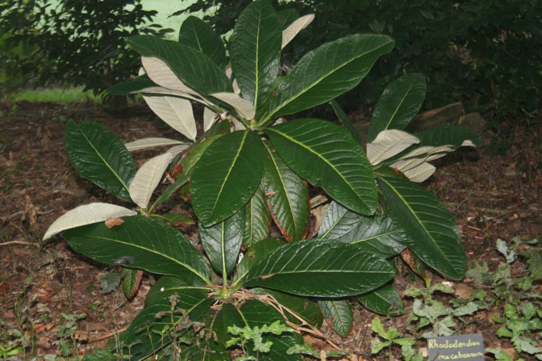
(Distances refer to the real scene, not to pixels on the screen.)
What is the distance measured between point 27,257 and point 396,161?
2163 mm

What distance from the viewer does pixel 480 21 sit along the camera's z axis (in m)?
3.67

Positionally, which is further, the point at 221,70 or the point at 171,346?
the point at 221,70

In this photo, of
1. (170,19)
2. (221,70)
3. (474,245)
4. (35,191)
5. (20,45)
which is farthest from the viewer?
(170,19)

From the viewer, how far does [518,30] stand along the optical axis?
148 inches

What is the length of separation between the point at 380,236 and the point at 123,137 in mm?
3026

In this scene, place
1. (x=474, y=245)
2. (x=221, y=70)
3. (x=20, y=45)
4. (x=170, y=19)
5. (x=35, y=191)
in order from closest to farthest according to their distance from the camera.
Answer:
(x=221, y=70) → (x=474, y=245) → (x=35, y=191) → (x=20, y=45) → (x=170, y=19)

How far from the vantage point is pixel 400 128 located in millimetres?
2357

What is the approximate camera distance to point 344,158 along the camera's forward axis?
1.95m

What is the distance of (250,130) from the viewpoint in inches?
84.2

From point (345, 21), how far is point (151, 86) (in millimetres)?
1892

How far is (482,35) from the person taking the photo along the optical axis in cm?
424

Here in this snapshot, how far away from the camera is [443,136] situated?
7.69 feet

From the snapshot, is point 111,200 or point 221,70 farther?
point 111,200

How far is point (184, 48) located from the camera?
1.99 m

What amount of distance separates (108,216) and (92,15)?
3.07 m

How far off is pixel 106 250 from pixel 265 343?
2.38 feet

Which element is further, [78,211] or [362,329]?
[362,329]

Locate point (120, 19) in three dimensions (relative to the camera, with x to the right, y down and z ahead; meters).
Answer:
(-1.27, -1.37, 4.60)

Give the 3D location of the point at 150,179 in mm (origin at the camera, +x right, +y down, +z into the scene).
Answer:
(-470, -5, 2113)

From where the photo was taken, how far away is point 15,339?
239 centimetres

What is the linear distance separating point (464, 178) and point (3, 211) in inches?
129

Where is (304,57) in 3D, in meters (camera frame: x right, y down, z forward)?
(0.13, -0.47, 2.07)
